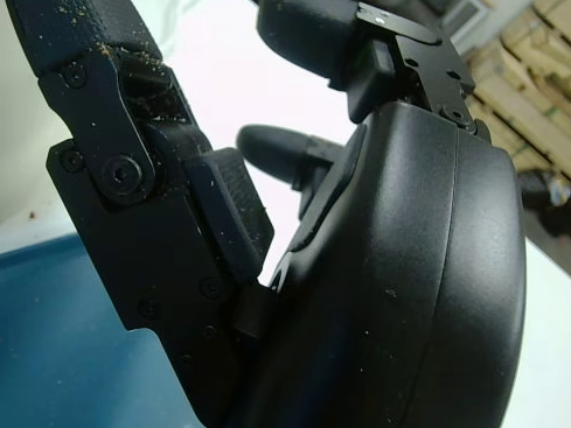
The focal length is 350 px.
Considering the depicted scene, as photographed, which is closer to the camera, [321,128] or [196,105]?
[196,105]

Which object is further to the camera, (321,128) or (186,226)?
(321,128)

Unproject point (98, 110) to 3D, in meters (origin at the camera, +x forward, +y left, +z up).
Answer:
(0.065, 0.036, 0.020)

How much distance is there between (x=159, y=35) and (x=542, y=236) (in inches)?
120.55

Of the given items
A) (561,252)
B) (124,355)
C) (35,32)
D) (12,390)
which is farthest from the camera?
(561,252)

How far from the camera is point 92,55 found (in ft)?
0.204

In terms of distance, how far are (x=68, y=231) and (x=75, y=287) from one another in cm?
3.6

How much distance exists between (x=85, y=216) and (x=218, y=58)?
0.345 metres

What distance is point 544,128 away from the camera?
2396 mm

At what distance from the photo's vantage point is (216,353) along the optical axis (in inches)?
3.03

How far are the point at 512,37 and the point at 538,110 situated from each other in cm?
56.4

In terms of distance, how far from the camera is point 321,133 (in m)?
0.392

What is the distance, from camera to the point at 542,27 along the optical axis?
2310 millimetres

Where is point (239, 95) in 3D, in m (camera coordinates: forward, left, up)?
(0.355, 0.047, 0.123)

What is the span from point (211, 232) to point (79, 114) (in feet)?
0.112

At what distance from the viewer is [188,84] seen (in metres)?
0.322

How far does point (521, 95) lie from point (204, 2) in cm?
256.8

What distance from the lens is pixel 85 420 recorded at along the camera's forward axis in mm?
162

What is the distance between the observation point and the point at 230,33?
0.410 metres

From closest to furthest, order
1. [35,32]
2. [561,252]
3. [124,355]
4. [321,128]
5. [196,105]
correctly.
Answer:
[35,32]
[124,355]
[196,105]
[321,128]
[561,252]

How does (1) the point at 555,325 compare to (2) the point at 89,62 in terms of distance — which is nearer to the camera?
(2) the point at 89,62

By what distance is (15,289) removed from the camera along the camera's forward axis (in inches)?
6.66

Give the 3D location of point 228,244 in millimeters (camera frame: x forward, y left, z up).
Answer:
(73, 12, -6)
